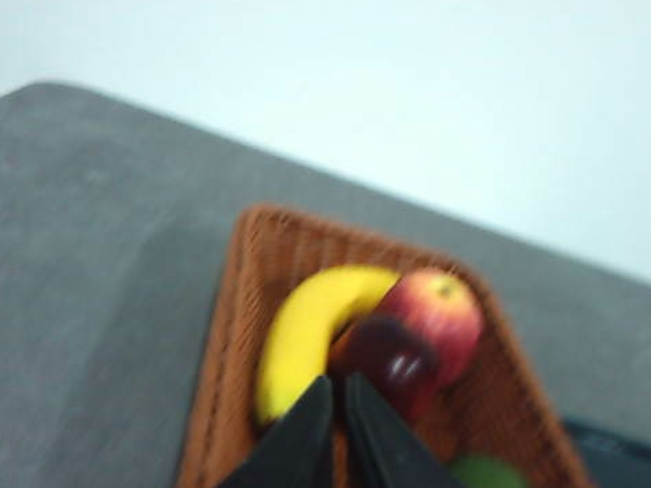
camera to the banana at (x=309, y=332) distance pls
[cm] 36 centimeters
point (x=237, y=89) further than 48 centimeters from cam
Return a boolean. true
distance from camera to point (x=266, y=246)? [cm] 45 centimeters
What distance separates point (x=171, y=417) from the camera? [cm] 34 centimeters
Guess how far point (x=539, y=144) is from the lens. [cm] 75 centimeters
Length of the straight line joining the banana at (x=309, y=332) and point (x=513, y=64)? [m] 0.49 meters
